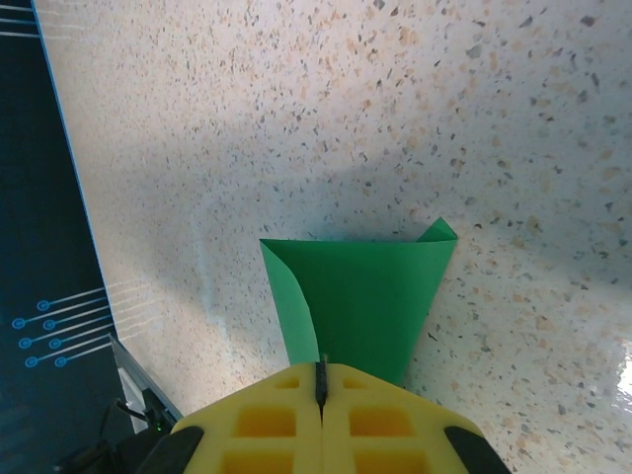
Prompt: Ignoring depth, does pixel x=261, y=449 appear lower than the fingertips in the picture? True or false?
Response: True.

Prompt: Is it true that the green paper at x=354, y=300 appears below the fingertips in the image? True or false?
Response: False.

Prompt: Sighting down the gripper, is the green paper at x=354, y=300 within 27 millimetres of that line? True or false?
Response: True.

